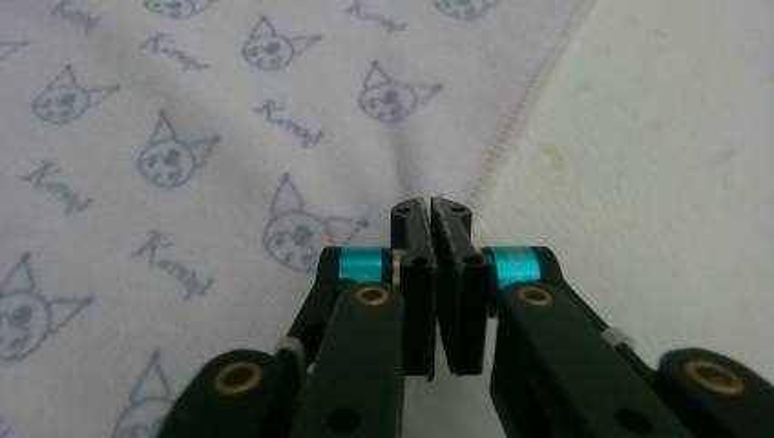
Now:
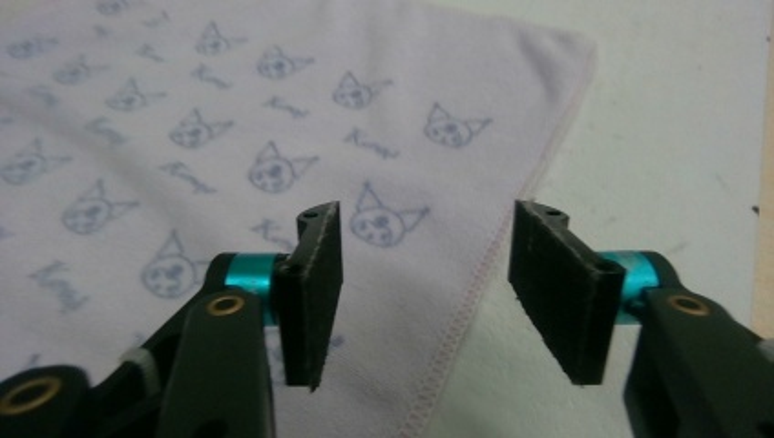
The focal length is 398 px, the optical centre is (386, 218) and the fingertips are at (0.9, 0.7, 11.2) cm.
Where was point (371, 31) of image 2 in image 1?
out of view
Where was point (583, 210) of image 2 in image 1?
[622, 115]
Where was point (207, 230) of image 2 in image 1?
[203, 112]
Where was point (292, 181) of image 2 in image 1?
[292, 58]
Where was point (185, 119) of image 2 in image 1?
out of view
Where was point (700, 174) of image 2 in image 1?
[751, 75]
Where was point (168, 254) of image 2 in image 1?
[161, 138]
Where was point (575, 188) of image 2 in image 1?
[613, 89]
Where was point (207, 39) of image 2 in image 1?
out of view
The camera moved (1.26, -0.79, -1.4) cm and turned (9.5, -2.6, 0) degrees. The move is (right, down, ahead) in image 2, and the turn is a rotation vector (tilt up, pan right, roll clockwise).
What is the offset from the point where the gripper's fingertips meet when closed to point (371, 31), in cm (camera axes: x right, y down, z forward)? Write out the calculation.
Same point in image 1: out of view, so can't triangulate
Depth by eye ~ 23.3 cm
Right of the camera = (x - centre x) * depth / focal length = (371 - 386) * 23.3 / 398 = -0.9 cm
Down from the camera = (y - centre y) * depth / focal length = (31 - 218) * 23.3 / 398 = -10.9 cm
Offset = (right, down, depth) - fingertips = (-0.9, -10.9, 23.3) - (0.9, 0.7, 11.2) = (-1.8, -11.6, 12.1) cm
If I closed now, would that point be between the fingertips? no
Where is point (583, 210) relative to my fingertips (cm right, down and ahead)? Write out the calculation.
Same point in image 1: (622, 115)
Lens distortion: small
Without the rotation = (622, 115) rotated by (-9.5, 2.6, 0) degrees = (640, 181)
Parallax in x = 640 - 583 = 57 px
Pixels from centre = 640 - 386 = 254 px
Depth = (focal length * move right - pixels from centre * move ahead) / parallax = (398 * 1.26 - 254 * (-1.4)) / 57 = (501.48 - (-355.6)) / 57 = 857.08 / 57 = 15.0 cm
Right of the camera = (x - centre x) * depth / focal length = (583 - 386) * 15.0 / 398 = 7.4 cm
Down from the camera = (y - centre y) * depth / focal length = (210 - 218) * 15.0 / 398 = -0.3 cm
Offset = (right, down, depth) - fingertips = (7.4, -0.3, 15.0) - (0.9, 0.7, 11.2) = (6.5, -1.0, 3.8) cm
If I closed now, would that point be between the fingertips? no
